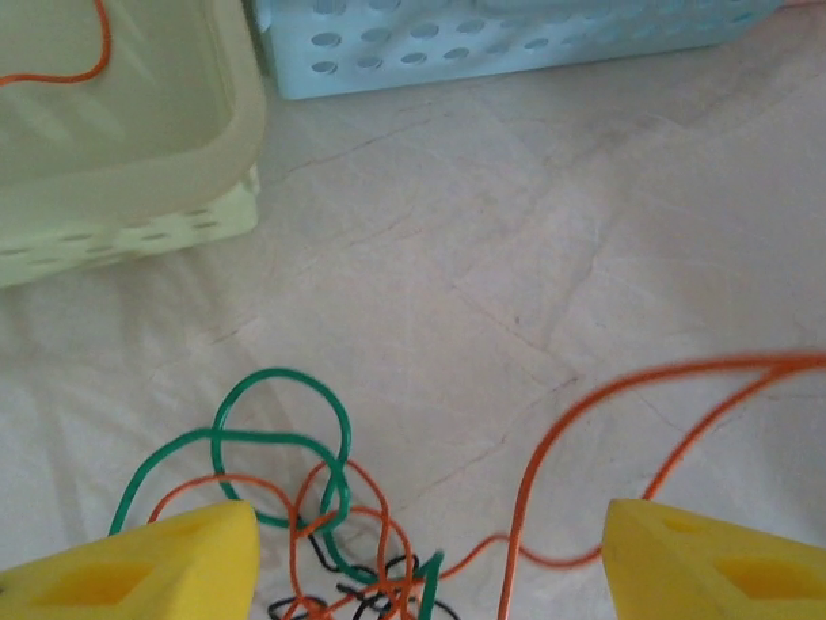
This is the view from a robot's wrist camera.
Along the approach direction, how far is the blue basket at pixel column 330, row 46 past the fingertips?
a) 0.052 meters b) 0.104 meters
b
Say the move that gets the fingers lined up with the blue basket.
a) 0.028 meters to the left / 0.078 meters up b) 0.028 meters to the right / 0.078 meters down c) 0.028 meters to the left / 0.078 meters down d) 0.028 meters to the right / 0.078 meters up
a
